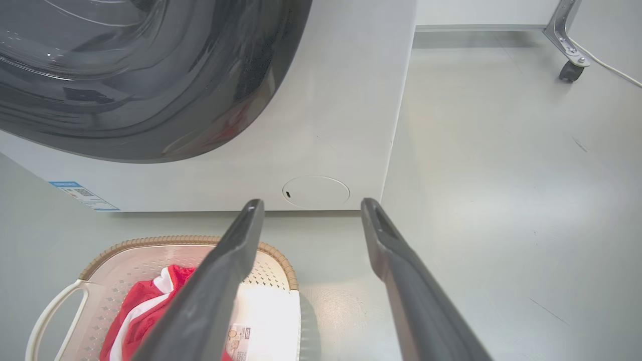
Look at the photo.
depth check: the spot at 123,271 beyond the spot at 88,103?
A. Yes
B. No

A

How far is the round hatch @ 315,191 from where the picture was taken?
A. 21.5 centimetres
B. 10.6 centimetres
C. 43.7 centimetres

C

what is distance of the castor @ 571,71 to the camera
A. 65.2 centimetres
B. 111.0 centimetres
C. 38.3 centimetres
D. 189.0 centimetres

A

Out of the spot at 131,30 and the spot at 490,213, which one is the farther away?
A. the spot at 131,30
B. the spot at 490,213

B

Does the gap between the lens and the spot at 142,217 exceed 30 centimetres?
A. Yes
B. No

A

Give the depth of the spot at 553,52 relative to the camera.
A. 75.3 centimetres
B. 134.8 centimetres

A

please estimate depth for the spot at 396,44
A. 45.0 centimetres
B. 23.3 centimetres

B

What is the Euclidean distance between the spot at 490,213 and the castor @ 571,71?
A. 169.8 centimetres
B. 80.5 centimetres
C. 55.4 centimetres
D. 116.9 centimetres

C

